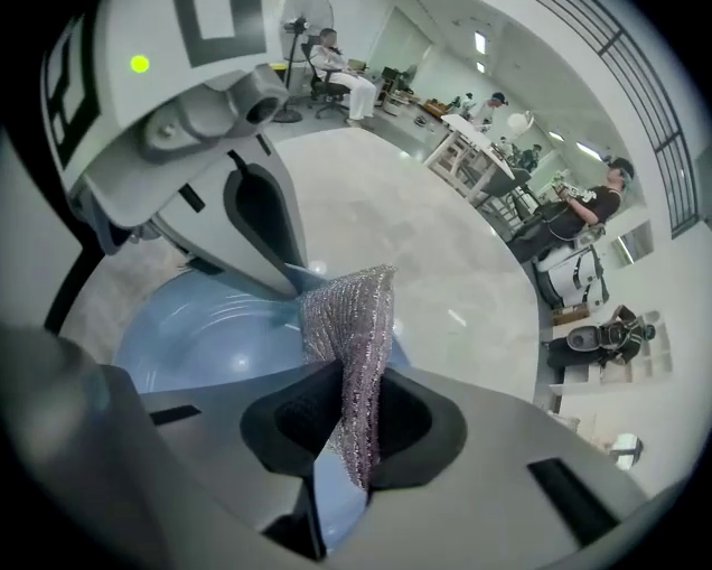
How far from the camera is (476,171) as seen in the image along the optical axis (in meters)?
1.320

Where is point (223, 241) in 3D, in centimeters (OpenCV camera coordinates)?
(-5.9, -1.9, 6.4)

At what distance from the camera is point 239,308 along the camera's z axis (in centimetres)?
13.0

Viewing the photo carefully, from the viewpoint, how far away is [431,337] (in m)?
0.187

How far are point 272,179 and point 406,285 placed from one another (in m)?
0.172

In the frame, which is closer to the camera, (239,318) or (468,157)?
(239,318)

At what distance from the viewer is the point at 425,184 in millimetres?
303

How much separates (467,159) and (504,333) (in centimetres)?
206.1

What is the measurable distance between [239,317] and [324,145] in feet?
1.023

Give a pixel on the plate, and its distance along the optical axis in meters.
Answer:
(209,339), 0.115 meters

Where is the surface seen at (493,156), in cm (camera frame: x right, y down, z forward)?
(89.3, -83.5, 75.1)

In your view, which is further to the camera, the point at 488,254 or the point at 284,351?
the point at 488,254

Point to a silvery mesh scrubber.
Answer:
[350,335]

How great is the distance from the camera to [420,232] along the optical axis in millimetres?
240

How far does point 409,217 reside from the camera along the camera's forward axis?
0.244 meters

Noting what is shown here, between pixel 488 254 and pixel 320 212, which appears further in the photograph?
pixel 488 254

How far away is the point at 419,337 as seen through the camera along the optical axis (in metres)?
0.182

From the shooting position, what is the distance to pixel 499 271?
28.7 centimetres

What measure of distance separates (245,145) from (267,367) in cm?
16.0
